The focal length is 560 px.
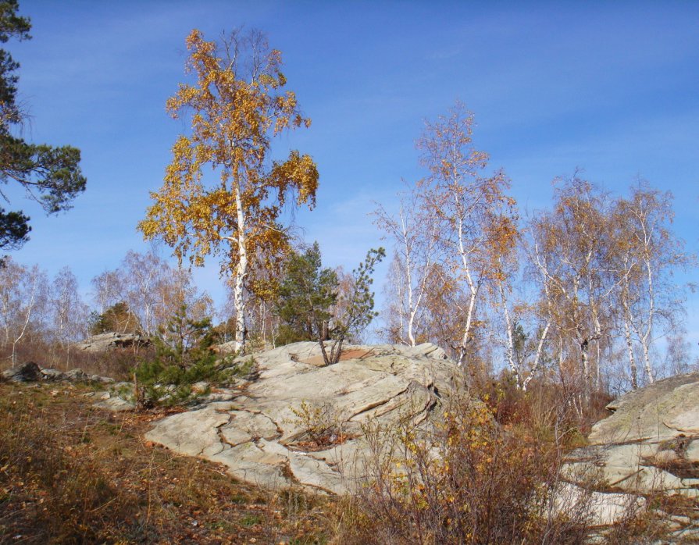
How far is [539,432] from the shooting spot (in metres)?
4.72

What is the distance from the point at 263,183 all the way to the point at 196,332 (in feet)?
26.3

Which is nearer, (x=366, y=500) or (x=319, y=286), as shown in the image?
(x=366, y=500)

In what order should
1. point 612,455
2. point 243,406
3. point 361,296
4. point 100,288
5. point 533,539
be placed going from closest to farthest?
point 533,539, point 612,455, point 243,406, point 361,296, point 100,288

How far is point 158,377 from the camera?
1024 cm

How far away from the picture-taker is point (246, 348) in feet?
55.2

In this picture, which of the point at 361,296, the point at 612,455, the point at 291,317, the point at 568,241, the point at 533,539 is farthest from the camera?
the point at 568,241

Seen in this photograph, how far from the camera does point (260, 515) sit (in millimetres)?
6168

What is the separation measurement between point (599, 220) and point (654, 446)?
14449 millimetres

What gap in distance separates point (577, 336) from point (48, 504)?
18750 mm

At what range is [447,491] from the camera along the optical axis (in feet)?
13.2

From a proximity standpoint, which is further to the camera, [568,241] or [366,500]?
[568,241]

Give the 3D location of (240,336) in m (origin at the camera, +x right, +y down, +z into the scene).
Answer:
(-3.08, 1.81, 15.83)

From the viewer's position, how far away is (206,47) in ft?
57.9

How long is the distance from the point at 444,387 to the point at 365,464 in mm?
6383

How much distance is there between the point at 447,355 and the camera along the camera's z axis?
14.3 m

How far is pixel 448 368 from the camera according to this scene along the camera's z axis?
11.6 m

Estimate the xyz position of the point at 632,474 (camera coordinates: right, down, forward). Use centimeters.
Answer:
(317, 226, 630)

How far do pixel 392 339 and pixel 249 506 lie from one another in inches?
767

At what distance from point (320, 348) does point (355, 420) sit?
4.14m

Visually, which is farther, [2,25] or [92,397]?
[2,25]

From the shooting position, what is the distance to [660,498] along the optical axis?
4.88 meters

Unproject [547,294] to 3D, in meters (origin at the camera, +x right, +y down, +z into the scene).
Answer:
(7.85, 0.88, 22.36)
